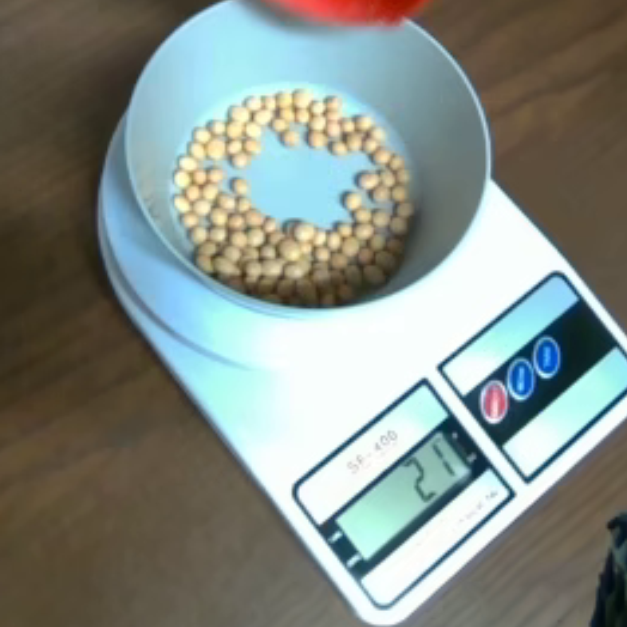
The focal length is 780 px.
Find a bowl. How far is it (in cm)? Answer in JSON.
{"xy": [242, 51], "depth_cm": 28.4}
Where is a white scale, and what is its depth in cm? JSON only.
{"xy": [403, 455], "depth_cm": 28.7}
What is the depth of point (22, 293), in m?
0.317
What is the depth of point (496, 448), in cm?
29.3
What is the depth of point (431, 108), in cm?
27.8
